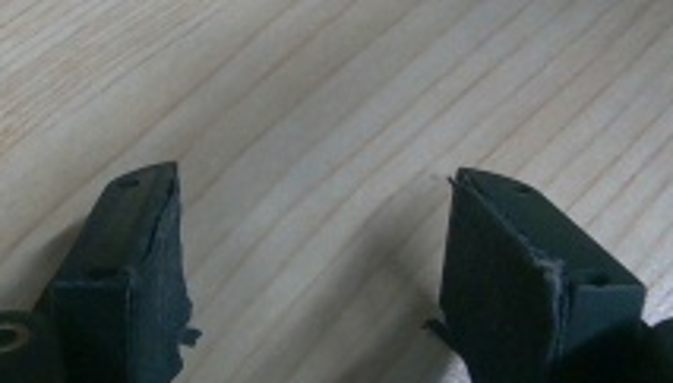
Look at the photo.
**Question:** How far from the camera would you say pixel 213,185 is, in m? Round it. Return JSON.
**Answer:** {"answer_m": 0.12}

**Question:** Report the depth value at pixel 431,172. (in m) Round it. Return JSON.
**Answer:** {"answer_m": 0.12}

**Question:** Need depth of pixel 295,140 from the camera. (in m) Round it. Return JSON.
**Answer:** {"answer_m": 0.12}

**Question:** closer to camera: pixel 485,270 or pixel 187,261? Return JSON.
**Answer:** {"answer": "pixel 485,270"}

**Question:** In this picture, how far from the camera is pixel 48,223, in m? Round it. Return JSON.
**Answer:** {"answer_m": 0.11}

